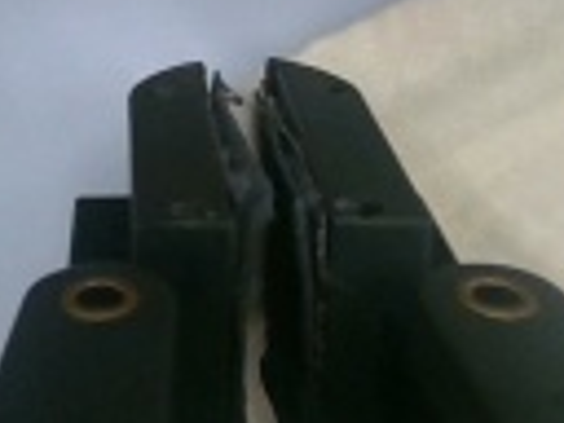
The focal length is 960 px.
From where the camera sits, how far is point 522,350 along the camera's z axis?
2.71 inches

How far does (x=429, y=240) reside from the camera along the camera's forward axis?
0.079 metres

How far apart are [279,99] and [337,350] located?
0.028m

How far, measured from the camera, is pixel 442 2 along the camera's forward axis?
0.134 m

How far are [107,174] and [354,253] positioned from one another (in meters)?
0.049

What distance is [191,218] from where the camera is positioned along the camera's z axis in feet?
0.253

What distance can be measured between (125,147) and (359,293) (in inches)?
2.06

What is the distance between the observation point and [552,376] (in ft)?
0.219

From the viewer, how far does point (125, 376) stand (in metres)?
0.064

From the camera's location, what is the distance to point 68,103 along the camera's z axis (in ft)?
0.422

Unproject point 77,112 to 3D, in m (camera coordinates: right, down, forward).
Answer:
(-0.028, -0.013, 0.128)

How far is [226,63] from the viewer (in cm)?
12.7

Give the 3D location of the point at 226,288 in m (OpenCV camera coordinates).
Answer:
(-0.005, 0.006, 0.079)

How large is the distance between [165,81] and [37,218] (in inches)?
1.29

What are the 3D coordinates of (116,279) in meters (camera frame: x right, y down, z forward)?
(-0.013, 0.005, 0.074)

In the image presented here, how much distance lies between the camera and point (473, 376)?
6.7 centimetres
